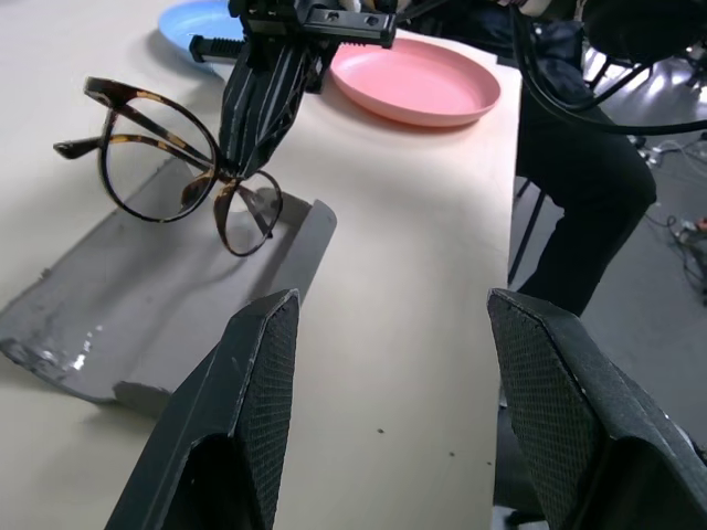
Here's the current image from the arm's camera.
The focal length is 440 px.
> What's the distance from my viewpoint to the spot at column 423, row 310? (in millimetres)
275 millimetres
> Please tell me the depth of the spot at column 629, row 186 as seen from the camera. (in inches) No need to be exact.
33 inches
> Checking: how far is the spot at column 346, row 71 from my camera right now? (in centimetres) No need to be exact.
50 centimetres
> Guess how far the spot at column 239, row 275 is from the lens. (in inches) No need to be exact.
10 inches
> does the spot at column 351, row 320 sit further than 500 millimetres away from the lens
no
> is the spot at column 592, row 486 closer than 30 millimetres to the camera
no
